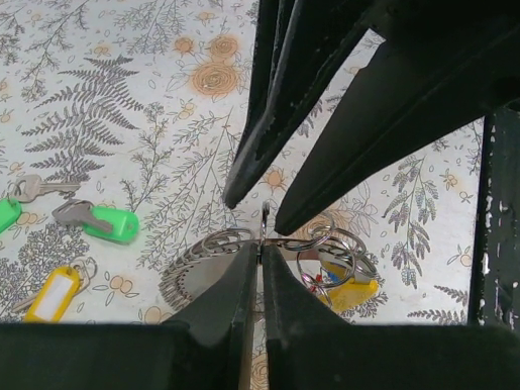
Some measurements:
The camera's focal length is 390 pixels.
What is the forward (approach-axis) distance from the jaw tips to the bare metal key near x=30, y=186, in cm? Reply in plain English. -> I'd say 12.3 centimetres.
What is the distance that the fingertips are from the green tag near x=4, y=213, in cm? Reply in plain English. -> It measures 24.1 centimetres.
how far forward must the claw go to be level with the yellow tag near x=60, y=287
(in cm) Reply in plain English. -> Still 4.2 centimetres.
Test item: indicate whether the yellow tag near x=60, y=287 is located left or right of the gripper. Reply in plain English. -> Going by the photo, left.
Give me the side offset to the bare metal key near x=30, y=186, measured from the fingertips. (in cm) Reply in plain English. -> Something like 18.2 centimetres to the left.
